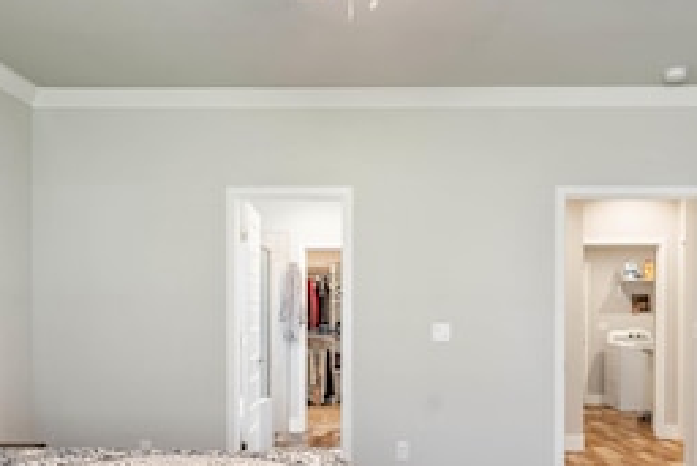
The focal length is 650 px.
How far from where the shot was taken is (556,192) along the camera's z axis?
4.07m

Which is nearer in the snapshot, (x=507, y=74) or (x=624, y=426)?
(x=507, y=74)

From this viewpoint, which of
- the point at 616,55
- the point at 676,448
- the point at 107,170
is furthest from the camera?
the point at 676,448

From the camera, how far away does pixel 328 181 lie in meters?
4.19

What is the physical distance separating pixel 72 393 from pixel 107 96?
1.88 metres

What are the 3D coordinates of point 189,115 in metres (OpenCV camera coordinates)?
(-0.98, -0.68, 4.31)

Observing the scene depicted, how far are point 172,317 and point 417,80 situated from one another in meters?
2.10

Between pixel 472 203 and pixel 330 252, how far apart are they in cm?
408

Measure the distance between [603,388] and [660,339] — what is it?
169 cm

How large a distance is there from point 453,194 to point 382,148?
530 millimetres

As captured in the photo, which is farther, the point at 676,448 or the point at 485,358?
the point at 676,448

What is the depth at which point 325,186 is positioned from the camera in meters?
4.17

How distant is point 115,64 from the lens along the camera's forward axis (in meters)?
3.91

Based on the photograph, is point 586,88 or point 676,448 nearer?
point 586,88

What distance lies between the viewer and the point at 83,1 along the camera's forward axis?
318 cm

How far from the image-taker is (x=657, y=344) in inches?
261

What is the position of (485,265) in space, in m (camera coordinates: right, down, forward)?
(0.88, 0.24, 4.06)

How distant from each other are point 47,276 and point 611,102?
3.69 meters

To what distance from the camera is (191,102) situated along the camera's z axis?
4.30 m

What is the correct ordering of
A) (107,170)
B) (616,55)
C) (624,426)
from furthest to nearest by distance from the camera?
1. (624,426)
2. (107,170)
3. (616,55)

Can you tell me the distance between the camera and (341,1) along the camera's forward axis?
123 inches

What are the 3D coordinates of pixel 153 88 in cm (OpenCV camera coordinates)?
(-118, -84, 429)

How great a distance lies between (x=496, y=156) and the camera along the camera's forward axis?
4.15 meters
